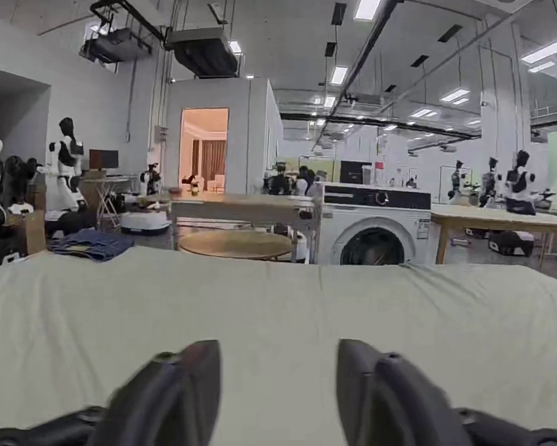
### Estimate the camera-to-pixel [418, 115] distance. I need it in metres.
7.86 m.

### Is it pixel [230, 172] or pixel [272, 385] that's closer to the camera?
Pixel [272, 385].

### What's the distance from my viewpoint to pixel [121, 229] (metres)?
3.67 m.

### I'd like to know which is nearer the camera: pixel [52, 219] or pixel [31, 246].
Pixel [31, 246].

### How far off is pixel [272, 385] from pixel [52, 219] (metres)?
3.67 m.

